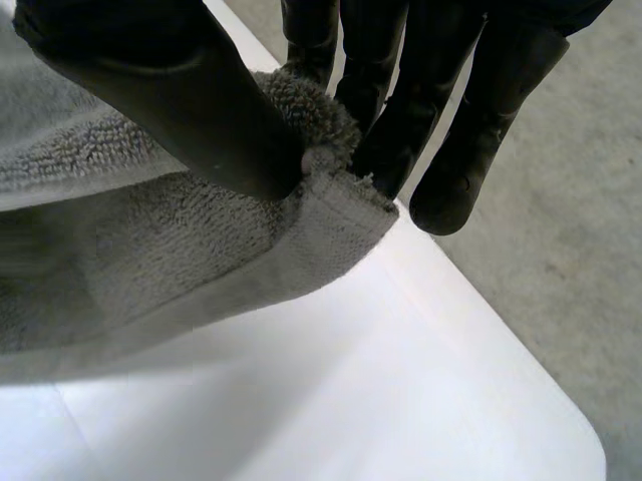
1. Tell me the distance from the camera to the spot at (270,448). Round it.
around 0.32 metres
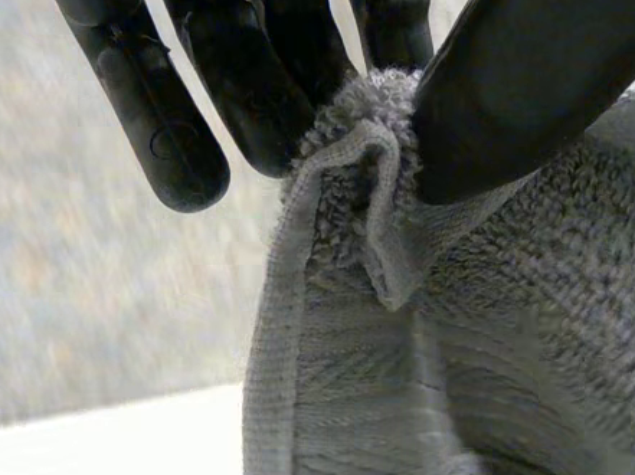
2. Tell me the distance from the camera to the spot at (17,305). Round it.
around 0.56 metres
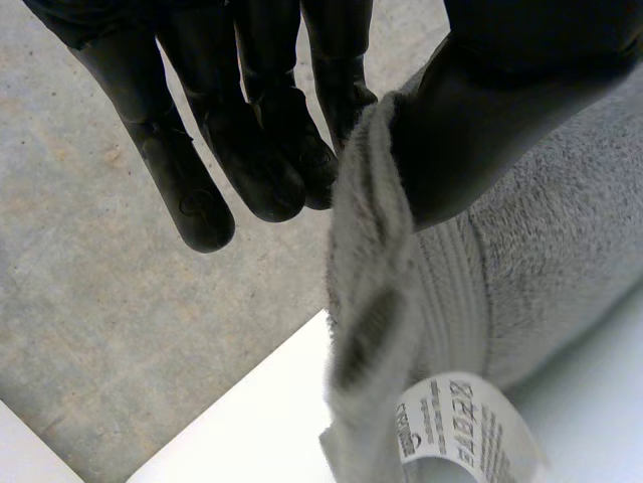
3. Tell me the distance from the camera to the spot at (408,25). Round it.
around 0.80 metres
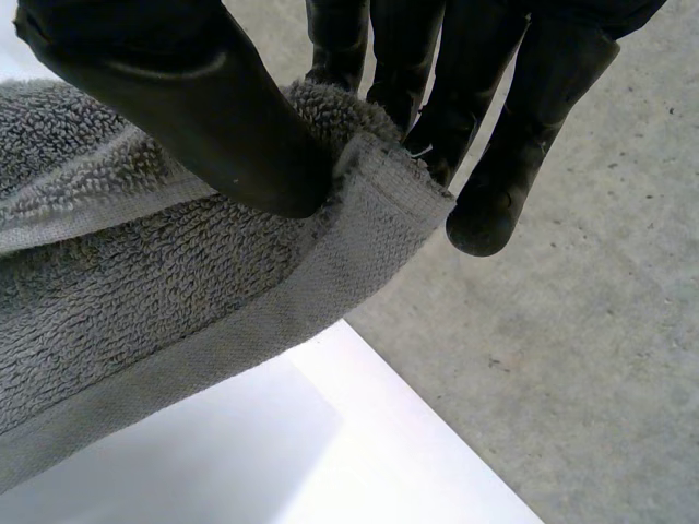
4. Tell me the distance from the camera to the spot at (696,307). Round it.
around 0.47 metres
